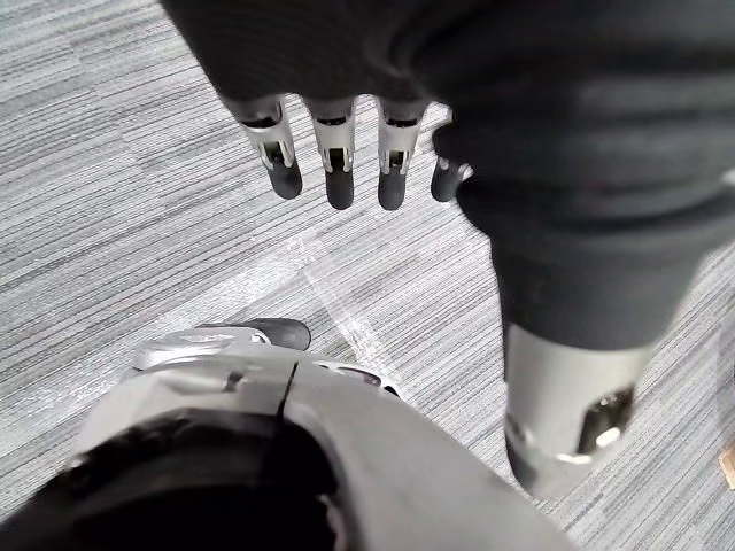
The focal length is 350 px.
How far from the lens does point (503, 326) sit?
7.5cm

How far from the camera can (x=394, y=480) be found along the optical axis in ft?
0.347

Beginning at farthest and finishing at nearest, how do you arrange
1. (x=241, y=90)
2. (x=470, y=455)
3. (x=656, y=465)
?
(x=656, y=465) > (x=470, y=455) > (x=241, y=90)

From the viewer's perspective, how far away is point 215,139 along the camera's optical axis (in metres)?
0.538

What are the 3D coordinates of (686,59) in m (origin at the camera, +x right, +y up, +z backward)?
(0.036, 0.026, -0.040)

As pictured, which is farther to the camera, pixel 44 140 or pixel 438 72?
pixel 44 140

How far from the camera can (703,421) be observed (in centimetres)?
73.2

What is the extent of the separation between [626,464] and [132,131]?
1024mm

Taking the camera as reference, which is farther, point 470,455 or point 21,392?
point 21,392

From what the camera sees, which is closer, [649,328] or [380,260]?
[649,328]

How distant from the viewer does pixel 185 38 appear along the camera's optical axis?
74 mm

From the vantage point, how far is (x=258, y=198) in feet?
1.804

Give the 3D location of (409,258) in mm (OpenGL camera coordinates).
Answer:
(57, 48, -612)

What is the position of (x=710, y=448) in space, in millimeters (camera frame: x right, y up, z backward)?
(712, -346, -735)

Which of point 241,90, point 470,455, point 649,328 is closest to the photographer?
point 649,328

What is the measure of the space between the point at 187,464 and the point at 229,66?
0.391ft

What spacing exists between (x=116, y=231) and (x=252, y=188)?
0.197m

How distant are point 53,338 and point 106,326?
63 millimetres

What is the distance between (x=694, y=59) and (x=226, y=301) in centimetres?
55.7

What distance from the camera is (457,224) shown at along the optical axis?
0.643 meters

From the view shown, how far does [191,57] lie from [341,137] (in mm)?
557

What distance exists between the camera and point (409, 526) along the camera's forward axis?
9.4cm

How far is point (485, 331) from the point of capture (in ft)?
2.113
